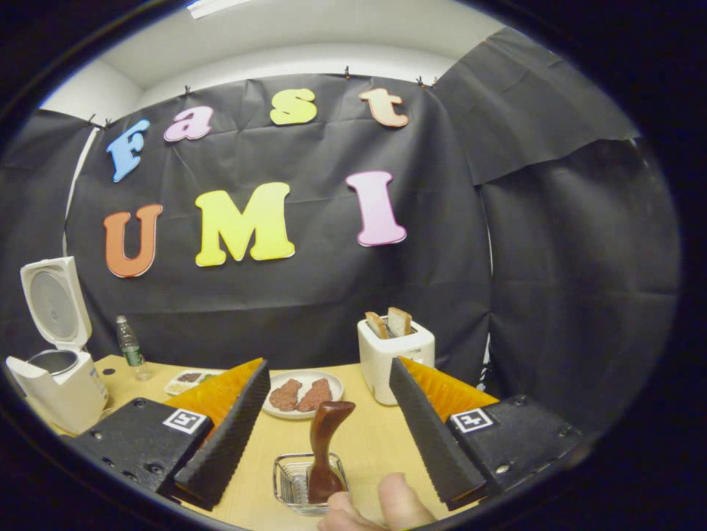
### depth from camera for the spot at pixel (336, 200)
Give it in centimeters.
78.3

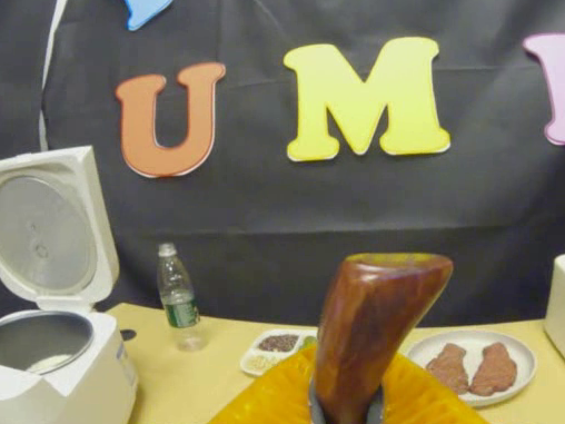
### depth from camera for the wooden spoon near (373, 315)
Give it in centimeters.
8.3

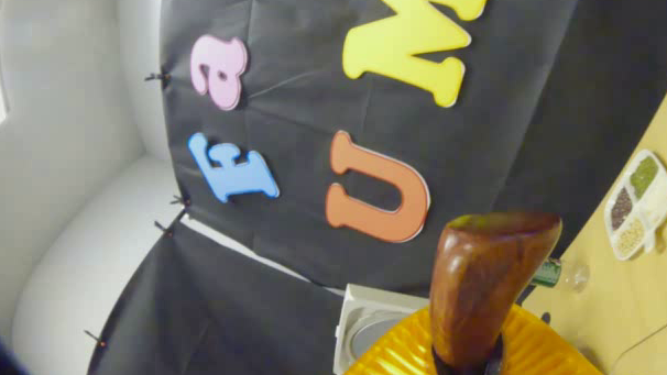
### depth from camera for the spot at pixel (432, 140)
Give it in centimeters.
78.5

